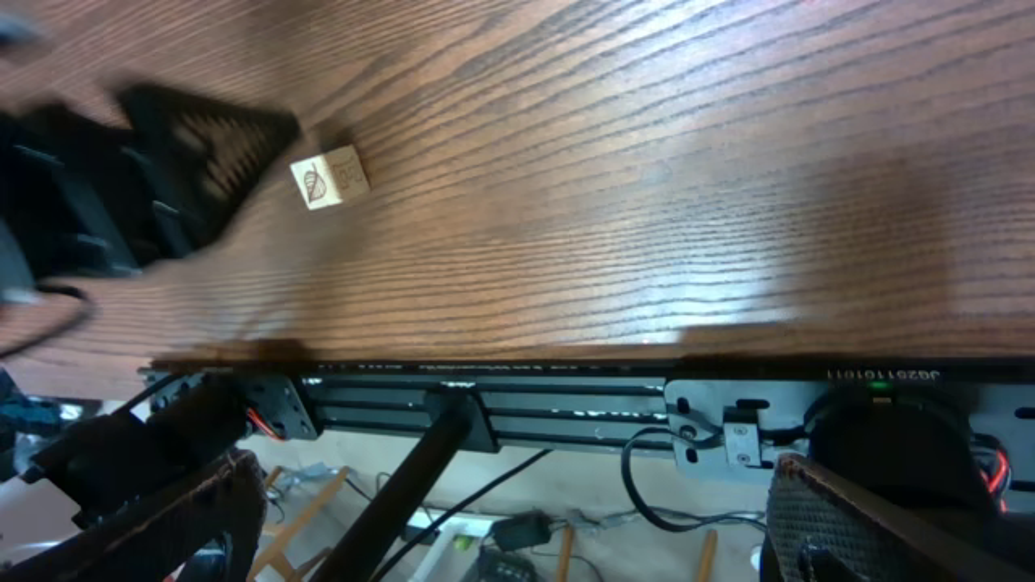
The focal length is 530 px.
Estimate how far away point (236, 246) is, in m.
0.43
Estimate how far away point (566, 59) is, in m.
0.26
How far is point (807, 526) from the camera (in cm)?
8.3
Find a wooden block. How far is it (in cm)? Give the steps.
Pixel: (329, 175)
Edge pixels: (299, 189), (361, 169)
Span in pixels = sqrt((361 - 299)^2 + (189 - 169)^2) = 65 px
Actual span: about 4.0 cm
Distance from the camera = focal length * actual span / span in pixels = 530 * 4.0 / 65 = 32.6 cm
